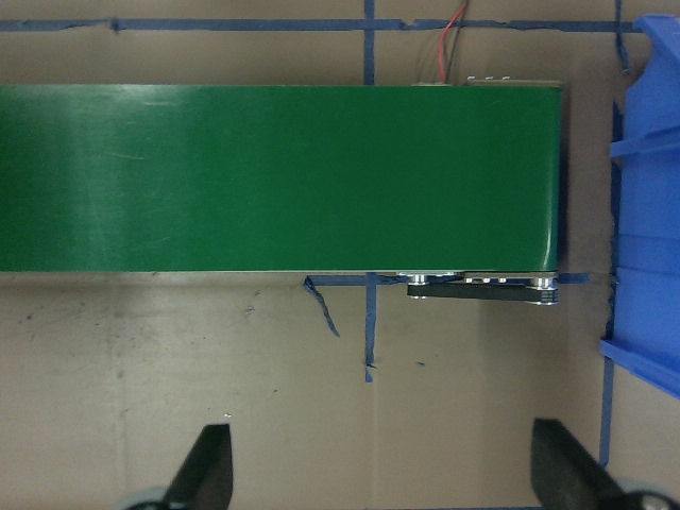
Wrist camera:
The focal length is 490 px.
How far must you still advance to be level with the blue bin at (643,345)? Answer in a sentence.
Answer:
The approach depth from the fingertips to the blue bin at (643,345) is about 10.5 inches.
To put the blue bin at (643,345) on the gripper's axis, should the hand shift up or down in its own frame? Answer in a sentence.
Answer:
For pointing at the blue bin at (643,345), the required vertical shift in gripper coordinates is down.
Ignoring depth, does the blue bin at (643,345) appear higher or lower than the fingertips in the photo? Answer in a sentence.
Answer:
The blue bin at (643,345) is higher in the photo.
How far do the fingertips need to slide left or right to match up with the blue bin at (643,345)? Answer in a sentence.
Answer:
The TCP must translate sideways to align with the blue bin at (643,345), by 9.9 inches to the right.
